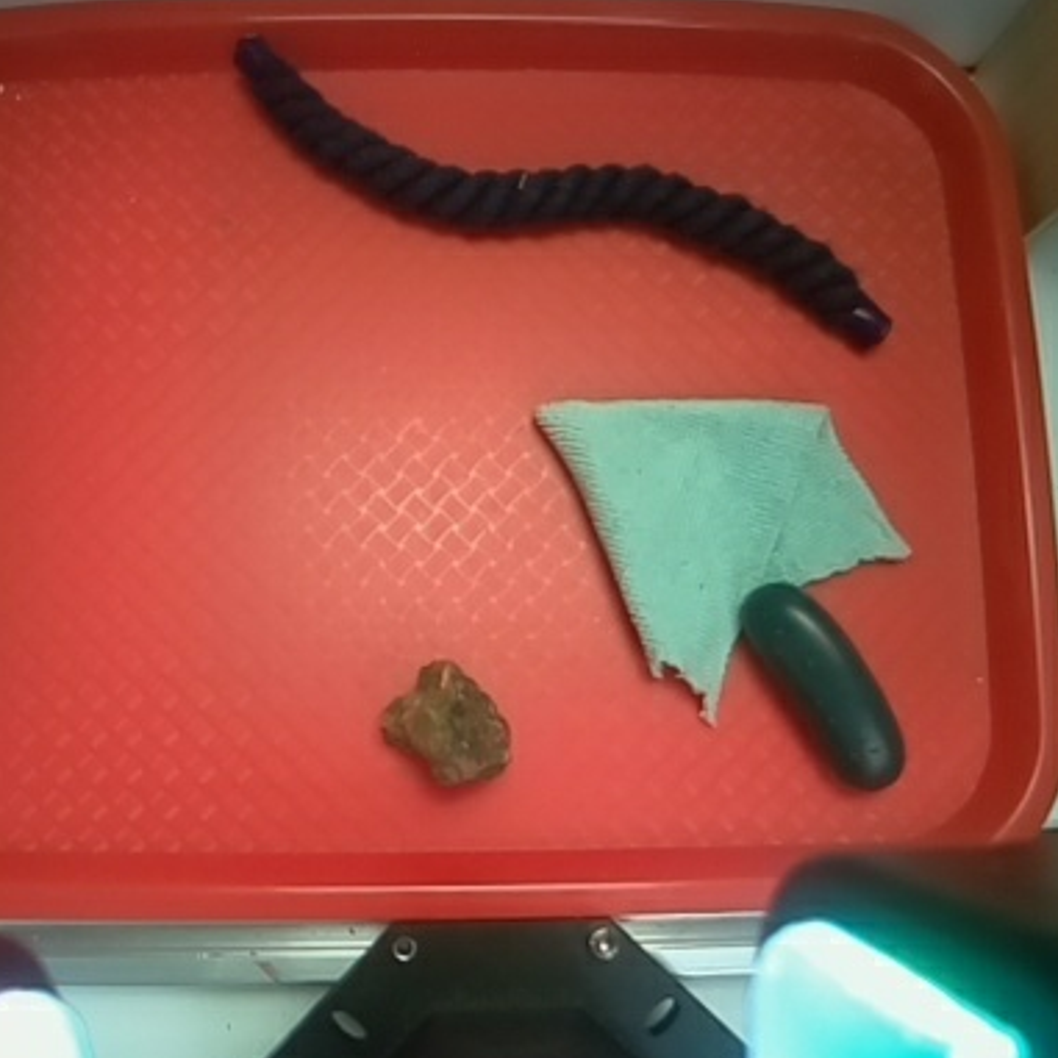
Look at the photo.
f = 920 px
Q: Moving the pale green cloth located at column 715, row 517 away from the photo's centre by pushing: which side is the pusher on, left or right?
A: left
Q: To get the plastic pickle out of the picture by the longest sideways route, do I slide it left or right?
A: left
